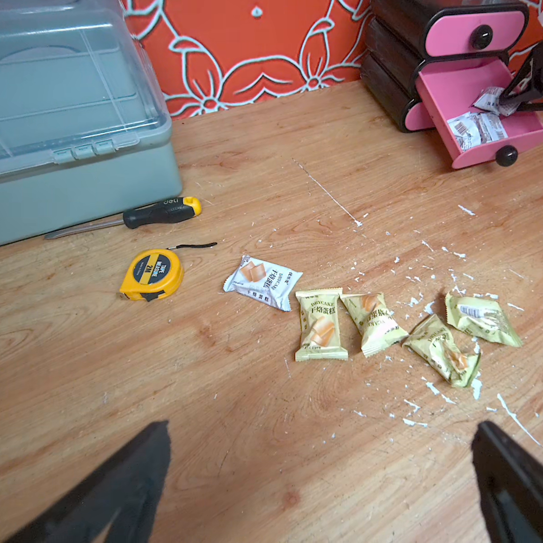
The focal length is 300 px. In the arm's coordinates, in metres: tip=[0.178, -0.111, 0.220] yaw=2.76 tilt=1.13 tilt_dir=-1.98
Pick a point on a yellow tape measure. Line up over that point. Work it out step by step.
Yellow tape measure: pixel (154, 276)
Going straight down, the gripper lands at: (303, 485)
Error right in the image ≈ -0.175 m
Error up in the image ≈ 0.183 m
Image right, in the arm's axes = (cos(yaw), sin(yaw)) = (cos(2.76), sin(2.76)) = (-0.928, 0.372)
Image up, in the arm's axes = (-sin(yaw), cos(yaw)) = (-0.372, -0.928)
Move = error right * image right + error up * image up = -0.175 * (-0.928, 0.372) + 0.183 * (-0.372, -0.928) = (0.094, -0.235) m
Target = tip + move = (0.178, -0.111) + (0.094, -0.235) = (0.272, -0.346) m
Distance to move = sqrt(0.094^2 + (-0.235)^2) = 0.253 m
Already lined up (within 0.02 m)? 0.253 >= 0.02, so no
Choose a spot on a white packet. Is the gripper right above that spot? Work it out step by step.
White packet: pixel (265, 281)
Going straight down, the gripper lands at: (303, 485)
Error right in the image ≈ -0.048 m
Error up in the image ≈ 0.182 m
Image right, in the arm's axes = (cos(yaw), sin(yaw)) = (cos(2.76), sin(2.76)) = (-0.928, 0.372)
Image up, in the arm's axes = (-sin(yaw), cos(yaw)) = (-0.372, -0.928)
Move = error right * image right + error up * image up = -0.048 * (-0.928, 0.372) + 0.182 * (-0.372, -0.928) = (-0.023, -0.187) m
Target = tip + move = (0.178, -0.111) + (-0.023, -0.187) = (0.155, -0.298) m
Distance to move = sqrt((-0.023)^2 + (-0.187)^2) = 0.188 m
Lined up (within 0.02 m)? 0.188 >= 0.02, so no
